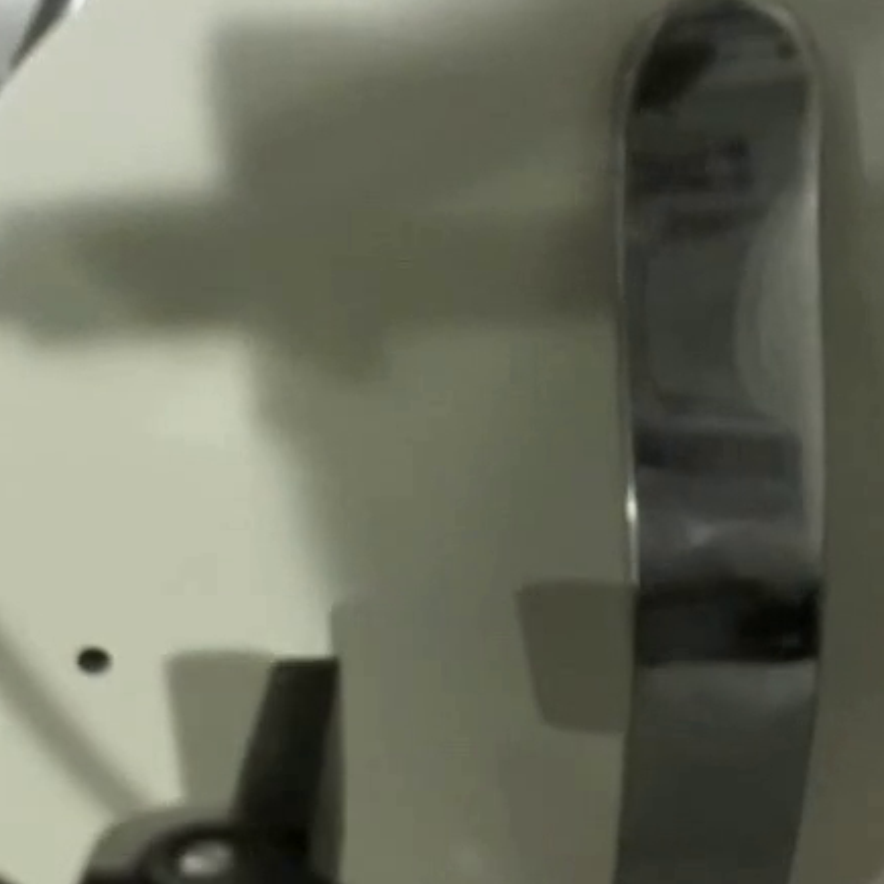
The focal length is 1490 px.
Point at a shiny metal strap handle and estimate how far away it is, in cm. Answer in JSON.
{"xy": [724, 362], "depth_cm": 14.9}
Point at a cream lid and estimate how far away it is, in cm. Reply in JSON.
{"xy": [403, 486], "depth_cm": 17.4}
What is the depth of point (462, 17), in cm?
15.3
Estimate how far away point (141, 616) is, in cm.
18.1
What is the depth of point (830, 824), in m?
0.197
